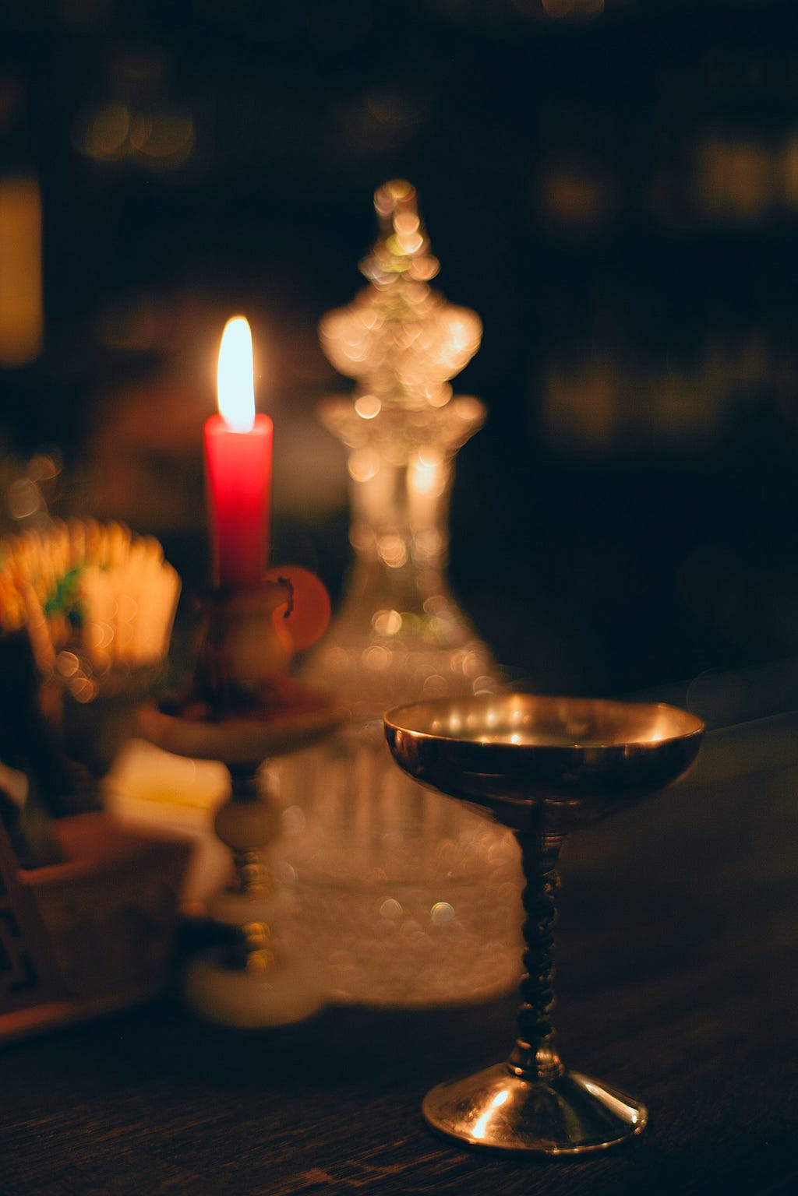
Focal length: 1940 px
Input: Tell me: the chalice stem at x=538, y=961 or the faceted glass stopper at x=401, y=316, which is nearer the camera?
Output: The chalice stem.
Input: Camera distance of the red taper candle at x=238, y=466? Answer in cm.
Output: Roughly 62.8 cm.
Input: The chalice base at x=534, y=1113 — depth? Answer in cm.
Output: Roughly 56.6 cm.
